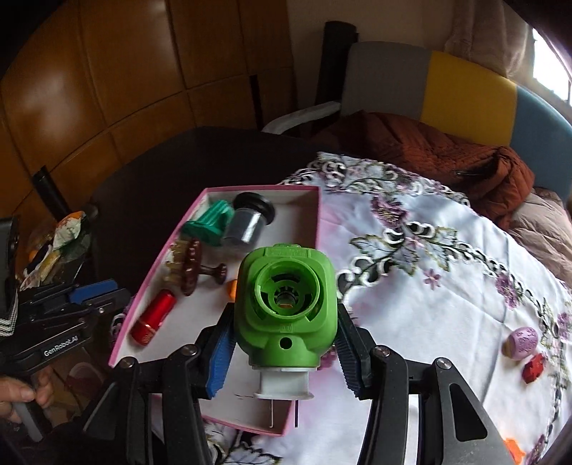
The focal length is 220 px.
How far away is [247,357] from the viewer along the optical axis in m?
0.186

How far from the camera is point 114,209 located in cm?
41.7

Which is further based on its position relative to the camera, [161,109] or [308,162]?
[161,109]

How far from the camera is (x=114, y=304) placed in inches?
5.97

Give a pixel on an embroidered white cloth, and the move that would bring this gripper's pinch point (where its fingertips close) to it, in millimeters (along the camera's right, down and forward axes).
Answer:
[429, 268], offset (178, -14, 99)

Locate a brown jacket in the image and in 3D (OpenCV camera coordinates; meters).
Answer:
(447, 157), at (0.468, -0.266, 0.462)

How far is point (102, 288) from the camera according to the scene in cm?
16.5

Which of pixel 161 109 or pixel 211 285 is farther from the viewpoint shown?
pixel 161 109

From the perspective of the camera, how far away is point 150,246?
307mm

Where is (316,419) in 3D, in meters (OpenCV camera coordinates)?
(0.027, 0.143, 0.144)

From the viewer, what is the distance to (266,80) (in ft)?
3.264

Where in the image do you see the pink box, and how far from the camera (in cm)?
[154,272], 23.5 cm

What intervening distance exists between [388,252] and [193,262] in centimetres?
23.0

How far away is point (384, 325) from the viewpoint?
19.5 cm

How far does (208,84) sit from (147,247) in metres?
0.935

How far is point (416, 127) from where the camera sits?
57.2cm

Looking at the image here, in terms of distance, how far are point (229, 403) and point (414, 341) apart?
0.186m

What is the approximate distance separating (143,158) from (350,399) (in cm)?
85.3

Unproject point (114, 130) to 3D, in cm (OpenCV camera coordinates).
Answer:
(-67.8, -47.8, 57.9)

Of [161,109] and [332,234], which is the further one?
[161,109]
